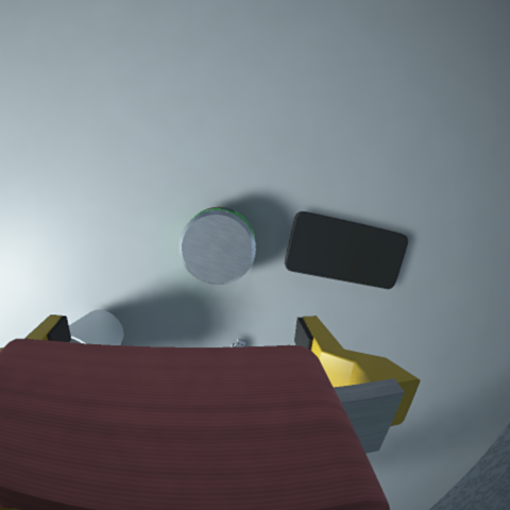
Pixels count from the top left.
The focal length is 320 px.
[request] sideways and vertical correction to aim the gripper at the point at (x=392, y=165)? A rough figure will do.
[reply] Right by 23 centimeters; up by 6 centimeters
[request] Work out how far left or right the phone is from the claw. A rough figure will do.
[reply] Right by 17 centimeters
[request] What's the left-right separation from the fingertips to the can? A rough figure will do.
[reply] Right by 2 centimeters
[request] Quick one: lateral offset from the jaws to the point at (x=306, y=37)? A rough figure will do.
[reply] Right by 12 centimeters
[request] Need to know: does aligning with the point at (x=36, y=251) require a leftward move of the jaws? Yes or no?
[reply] Yes
